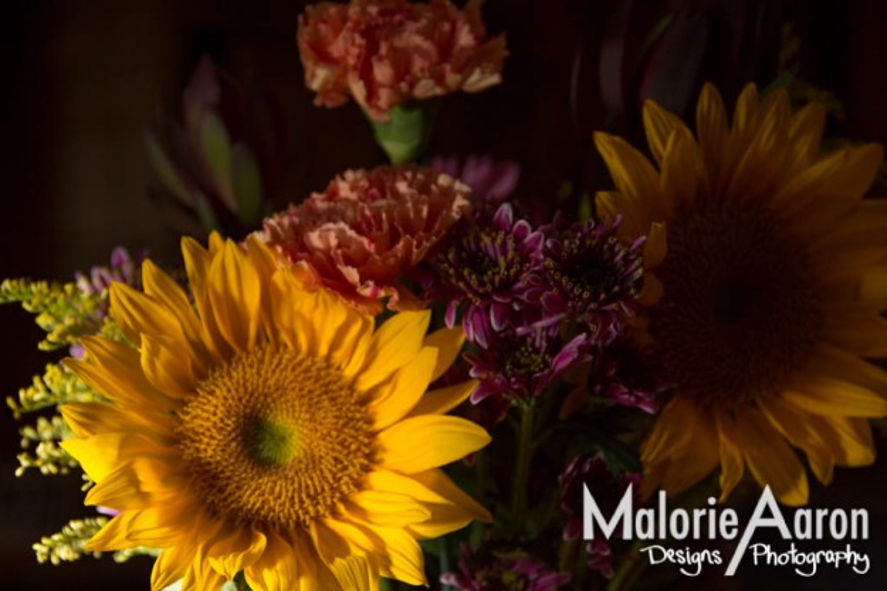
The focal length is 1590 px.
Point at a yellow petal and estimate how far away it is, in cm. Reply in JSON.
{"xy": [112, 452], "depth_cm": 47.2}
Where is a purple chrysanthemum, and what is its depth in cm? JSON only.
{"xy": [486, 272], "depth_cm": 48.0}
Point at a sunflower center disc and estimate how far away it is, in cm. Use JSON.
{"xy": [734, 306], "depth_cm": 54.1}
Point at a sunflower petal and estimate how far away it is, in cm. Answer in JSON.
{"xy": [429, 442], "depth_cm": 48.5}
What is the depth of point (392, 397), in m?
0.50
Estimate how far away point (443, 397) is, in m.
0.49
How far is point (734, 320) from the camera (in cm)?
54.1
